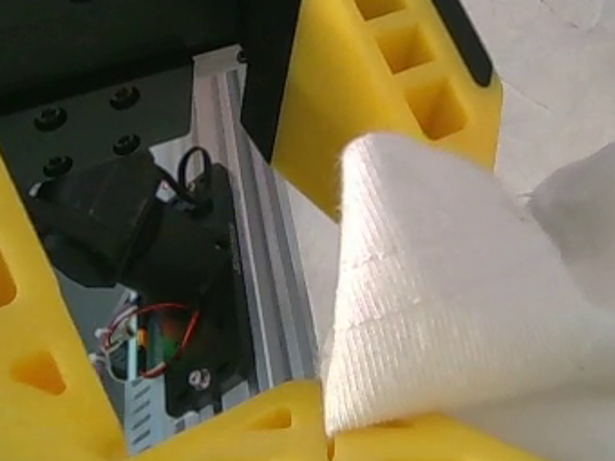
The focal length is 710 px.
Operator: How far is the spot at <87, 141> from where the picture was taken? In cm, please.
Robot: roughly 15.5 centimeters
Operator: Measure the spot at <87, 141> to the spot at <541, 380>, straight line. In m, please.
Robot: roughly 0.108 meters
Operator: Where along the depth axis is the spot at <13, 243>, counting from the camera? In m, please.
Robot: roughly 0.091 meters
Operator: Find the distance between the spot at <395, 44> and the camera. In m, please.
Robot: roughly 0.124 meters
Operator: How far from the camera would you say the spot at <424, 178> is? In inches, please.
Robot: roughly 3.6 inches
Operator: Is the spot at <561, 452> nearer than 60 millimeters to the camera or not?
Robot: no
